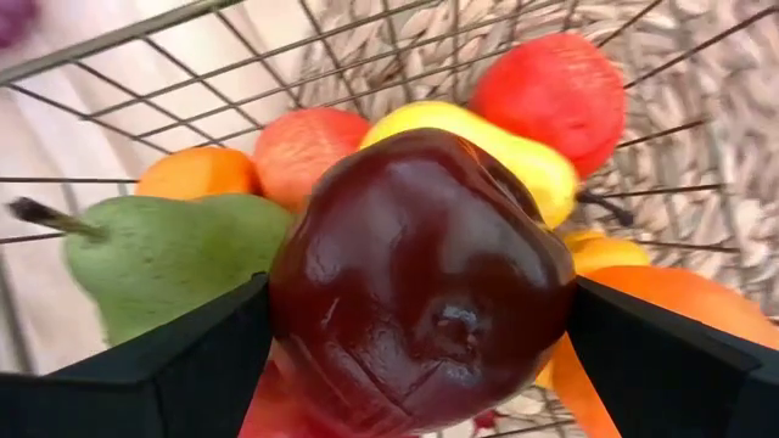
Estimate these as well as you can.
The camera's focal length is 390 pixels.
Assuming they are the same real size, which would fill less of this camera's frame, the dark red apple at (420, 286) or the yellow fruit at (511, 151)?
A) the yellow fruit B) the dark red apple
A
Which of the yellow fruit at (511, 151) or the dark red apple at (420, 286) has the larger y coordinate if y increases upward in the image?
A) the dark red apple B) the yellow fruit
B
